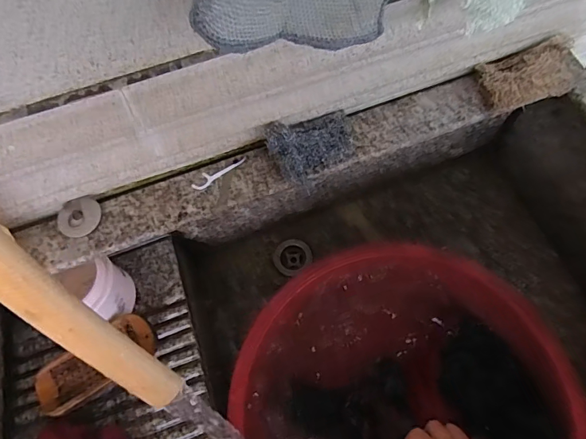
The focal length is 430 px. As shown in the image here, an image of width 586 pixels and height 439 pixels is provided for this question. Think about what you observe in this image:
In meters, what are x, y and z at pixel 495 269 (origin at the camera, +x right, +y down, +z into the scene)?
(0.300, 0.074, 0.646)

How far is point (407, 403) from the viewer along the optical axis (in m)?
0.50

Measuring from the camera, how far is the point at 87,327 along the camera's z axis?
0.747 feet

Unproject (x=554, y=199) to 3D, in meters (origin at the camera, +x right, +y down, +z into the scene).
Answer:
(0.371, -0.028, 0.617)

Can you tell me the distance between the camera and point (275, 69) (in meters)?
0.39

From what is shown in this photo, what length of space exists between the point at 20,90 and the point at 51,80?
0.96 inches

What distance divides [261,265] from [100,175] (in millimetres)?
295

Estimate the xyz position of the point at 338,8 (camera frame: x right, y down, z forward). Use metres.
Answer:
(0.029, -0.138, 0.283)

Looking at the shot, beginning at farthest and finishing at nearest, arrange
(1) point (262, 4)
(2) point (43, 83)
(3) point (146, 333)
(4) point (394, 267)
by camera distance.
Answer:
1. (4) point (394, 267)
2. (3) point (146, 333)
3. (2) point (43, 83)
4. (1) point (262, 4)

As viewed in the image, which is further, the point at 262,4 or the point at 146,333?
the point at 146,333

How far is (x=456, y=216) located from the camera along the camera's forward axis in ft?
2.24

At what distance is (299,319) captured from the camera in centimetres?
53.8

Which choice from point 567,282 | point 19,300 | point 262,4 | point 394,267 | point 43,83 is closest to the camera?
point 19,300

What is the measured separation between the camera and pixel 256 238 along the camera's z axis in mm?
693

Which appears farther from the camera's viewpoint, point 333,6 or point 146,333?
point 146,333

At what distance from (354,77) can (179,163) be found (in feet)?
0.68

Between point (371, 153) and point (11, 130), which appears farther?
point (371, 153)

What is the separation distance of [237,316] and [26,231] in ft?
0.96

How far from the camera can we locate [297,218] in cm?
68.6

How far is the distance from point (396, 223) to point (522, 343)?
24.7cm

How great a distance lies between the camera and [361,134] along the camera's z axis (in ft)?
1.65

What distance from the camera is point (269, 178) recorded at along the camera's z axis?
489mm

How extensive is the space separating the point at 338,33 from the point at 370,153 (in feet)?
0.68
